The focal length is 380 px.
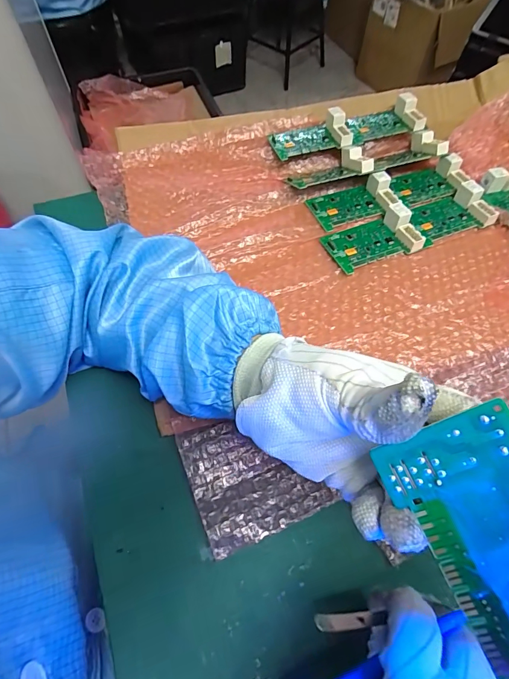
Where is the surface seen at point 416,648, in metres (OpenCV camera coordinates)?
(0.079, 0.151, 0.191)

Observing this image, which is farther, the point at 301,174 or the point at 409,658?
the point at 301,174

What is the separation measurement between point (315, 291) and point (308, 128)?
0.837ft

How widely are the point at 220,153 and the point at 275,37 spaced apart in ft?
6.86

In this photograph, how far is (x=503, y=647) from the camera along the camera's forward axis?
14.6 centimetres

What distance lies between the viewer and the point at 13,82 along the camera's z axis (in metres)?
0.74

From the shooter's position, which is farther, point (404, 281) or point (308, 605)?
point (404, 281)

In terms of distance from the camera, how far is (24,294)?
25.3cm

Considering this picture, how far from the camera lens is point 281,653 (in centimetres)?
25.9

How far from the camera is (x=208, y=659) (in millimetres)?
259

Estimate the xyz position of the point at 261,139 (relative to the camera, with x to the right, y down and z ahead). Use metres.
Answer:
(0.009, -0.257, 0.478)

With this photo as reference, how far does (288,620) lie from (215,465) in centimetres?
11.4

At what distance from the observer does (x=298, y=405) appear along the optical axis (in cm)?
20.6

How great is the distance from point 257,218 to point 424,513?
13.79 inches

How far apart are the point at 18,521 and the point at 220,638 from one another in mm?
155

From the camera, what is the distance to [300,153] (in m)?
0.46

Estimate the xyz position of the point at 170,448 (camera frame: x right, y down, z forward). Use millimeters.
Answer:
(-70, 90, 317)

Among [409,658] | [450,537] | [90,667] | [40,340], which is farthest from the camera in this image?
[90,667]

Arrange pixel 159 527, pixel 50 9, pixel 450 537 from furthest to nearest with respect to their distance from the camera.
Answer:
pixel 50 9
pixel 159 527
pixel 450 537

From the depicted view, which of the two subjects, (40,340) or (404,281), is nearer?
(40,340)

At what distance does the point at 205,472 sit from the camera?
0.30 m

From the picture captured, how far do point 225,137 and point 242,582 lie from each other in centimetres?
47.2

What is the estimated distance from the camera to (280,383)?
0.691 feet
